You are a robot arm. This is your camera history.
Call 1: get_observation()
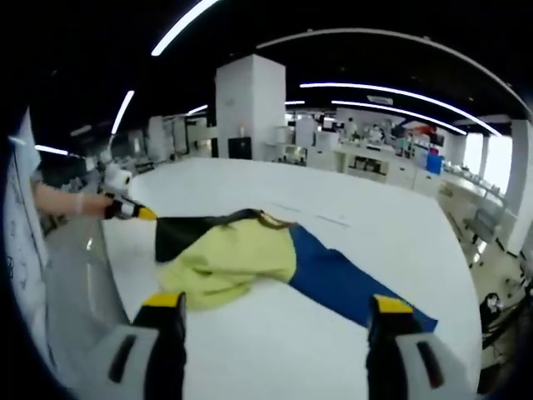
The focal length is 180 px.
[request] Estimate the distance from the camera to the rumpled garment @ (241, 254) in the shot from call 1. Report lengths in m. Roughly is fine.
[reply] 0.4 metres.
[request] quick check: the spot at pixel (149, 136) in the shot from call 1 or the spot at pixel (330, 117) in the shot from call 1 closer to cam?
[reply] The spot at pixel (149, 136) in the shot from call 1.
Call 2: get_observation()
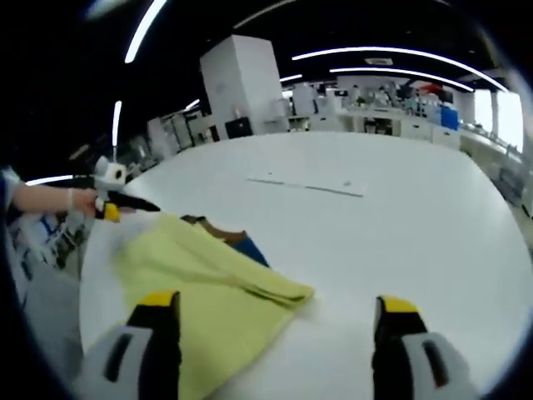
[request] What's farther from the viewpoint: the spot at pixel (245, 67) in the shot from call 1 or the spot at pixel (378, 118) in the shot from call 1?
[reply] The spot at pixel (378, 118) in the shot from call 1.
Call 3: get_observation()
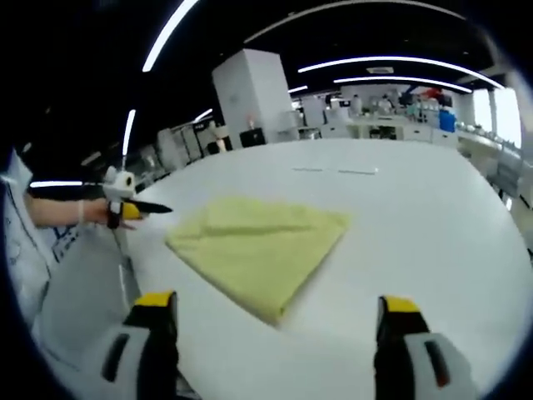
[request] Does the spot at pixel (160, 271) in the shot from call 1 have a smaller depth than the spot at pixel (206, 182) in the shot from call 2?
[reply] Yes.
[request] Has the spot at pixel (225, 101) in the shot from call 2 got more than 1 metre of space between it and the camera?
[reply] Yes.
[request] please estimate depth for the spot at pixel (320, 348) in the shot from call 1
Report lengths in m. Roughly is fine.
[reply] 0.2 metres.
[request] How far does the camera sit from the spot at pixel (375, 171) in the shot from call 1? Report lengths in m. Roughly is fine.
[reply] 4.0 metres.
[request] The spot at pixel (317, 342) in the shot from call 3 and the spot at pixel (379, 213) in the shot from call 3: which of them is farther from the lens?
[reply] The spot at pixel (379, 213) in the shot from call 3.
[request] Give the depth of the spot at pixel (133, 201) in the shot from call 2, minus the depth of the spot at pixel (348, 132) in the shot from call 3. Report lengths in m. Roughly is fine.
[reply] -1.7 metres.
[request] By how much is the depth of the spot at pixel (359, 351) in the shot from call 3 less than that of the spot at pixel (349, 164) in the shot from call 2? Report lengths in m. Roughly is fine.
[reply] 0.3 metres.
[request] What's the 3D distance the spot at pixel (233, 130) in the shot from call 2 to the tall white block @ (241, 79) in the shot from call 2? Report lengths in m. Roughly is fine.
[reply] 0.9 metres.
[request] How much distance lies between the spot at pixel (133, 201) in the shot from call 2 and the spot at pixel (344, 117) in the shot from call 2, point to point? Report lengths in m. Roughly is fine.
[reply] 2.4 metres.
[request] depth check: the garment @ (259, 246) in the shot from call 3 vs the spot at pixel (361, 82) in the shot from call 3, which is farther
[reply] The spot at pixel (361, 82) in the shot from call 3.
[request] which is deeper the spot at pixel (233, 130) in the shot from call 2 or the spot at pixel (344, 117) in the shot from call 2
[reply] The spot at pixel (233, 130) in the shot from call 2.
